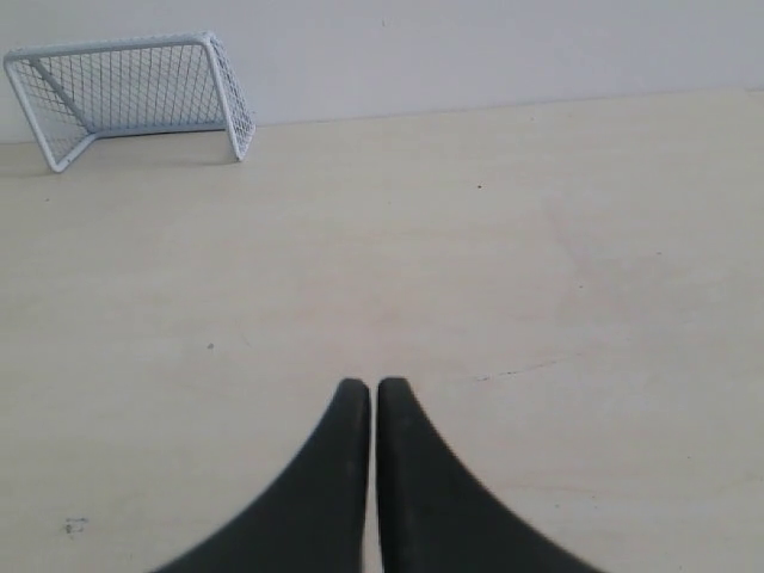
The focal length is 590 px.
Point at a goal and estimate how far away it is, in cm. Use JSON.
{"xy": [84, 94], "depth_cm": 63.8}
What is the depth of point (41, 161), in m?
0.65
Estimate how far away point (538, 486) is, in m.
0.29
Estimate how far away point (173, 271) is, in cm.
46.0
